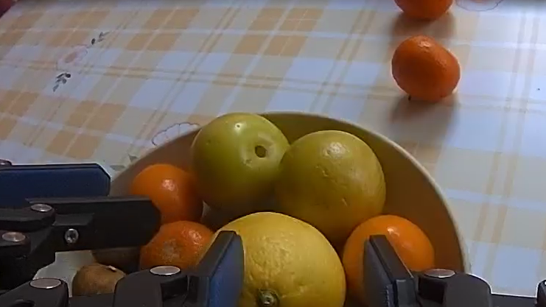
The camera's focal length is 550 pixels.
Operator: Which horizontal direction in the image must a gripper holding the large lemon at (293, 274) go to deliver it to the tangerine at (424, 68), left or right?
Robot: right
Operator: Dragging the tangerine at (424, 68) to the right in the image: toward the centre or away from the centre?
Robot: away from the centre
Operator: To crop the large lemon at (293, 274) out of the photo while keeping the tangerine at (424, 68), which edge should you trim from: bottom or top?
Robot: bottom
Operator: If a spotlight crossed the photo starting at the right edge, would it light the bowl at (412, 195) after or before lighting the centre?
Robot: before
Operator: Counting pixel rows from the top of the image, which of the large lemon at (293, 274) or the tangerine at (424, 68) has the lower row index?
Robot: the tangerine
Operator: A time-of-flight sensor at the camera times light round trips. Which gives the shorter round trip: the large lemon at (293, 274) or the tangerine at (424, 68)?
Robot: the large lemon
